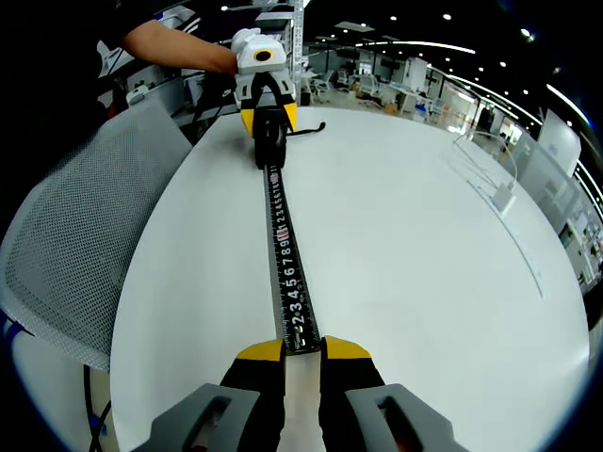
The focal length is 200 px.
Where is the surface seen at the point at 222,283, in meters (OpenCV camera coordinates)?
(-0.070, 0.038, 0.159)

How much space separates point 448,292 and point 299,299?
149 mm

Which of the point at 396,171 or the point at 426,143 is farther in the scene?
the point at 426,143

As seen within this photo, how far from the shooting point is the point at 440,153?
36.6cm

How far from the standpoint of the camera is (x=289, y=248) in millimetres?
173

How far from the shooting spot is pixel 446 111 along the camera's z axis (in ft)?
9.640

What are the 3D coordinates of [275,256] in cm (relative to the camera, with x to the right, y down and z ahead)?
(-2.5, 1.5, 17.0)

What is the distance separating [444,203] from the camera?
9.52 inches

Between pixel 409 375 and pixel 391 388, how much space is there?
9.5 centimetres

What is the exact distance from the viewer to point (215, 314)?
0.141m

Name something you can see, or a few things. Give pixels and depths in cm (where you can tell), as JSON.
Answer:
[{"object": "black tape measure case", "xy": [269, 133], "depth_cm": 24.4}, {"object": "mesh chair", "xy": [71, 235]}]

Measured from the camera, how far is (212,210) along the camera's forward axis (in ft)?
0.707

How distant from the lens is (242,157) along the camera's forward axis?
29.7 centimetres

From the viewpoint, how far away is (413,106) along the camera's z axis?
3135 millimetres

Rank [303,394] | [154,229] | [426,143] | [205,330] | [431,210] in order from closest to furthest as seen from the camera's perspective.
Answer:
[303,394], [205,330], [154,229], [431,210], [426,143]

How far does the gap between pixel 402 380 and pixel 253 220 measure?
0.205 meters

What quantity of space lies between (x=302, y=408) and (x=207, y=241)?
0.173 metres

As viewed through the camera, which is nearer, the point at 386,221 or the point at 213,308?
the point at 213,308
